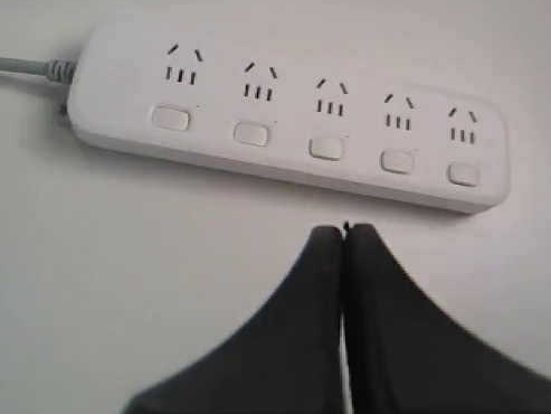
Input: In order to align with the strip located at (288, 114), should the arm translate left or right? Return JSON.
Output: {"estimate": "left"}
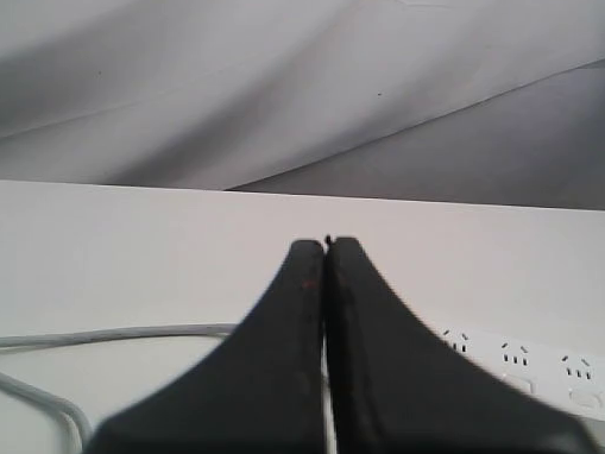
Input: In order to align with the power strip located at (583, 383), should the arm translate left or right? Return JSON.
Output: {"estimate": "right"}
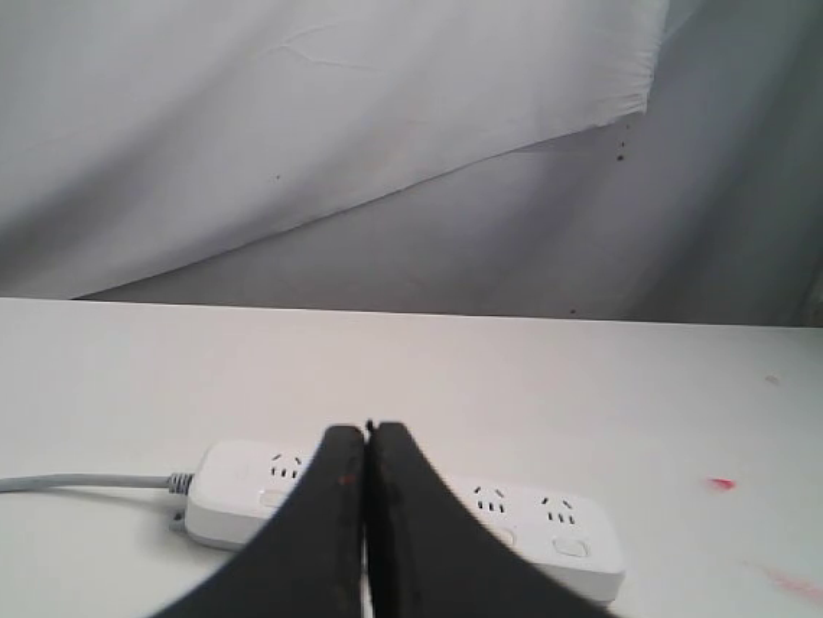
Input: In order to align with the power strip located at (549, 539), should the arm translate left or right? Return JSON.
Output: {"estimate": "right"}
